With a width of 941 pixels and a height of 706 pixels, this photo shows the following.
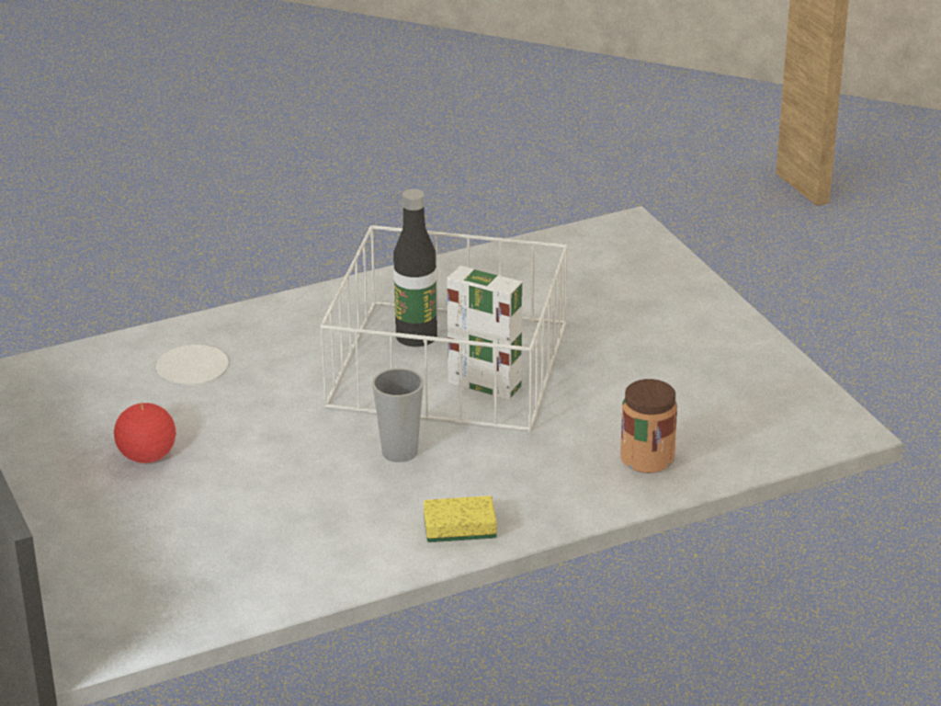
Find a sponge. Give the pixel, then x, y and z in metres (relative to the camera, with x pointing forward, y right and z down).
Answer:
[459, 518], at (2.675, -0.013, 0.207)

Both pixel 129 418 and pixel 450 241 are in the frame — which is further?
pixel 450 241

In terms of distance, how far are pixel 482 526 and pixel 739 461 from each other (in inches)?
14.78

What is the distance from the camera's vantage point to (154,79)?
5794 mm

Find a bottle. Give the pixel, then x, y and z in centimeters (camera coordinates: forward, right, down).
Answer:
(414, 275), at (299.4, -7.8, -10.8)

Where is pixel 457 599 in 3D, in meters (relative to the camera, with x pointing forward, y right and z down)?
(3.940, -0.024, 0.453)

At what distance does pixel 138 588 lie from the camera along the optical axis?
8.549ft

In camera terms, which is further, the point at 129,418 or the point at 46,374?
the point at 46,374

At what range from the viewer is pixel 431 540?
2.68m

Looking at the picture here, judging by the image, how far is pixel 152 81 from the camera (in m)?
5.78

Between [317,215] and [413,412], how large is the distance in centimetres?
243.0

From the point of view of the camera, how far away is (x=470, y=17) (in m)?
6.01

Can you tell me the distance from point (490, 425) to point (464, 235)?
31.7 centimetres

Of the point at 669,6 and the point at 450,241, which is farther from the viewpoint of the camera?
the point at 669,6

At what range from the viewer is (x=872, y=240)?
16.538 feet

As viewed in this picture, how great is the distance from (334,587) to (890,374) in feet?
7.34

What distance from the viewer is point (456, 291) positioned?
9.488 feet

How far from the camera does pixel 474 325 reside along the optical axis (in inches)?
114.42

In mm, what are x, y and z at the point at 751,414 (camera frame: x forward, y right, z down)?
(2912, 381, 83)
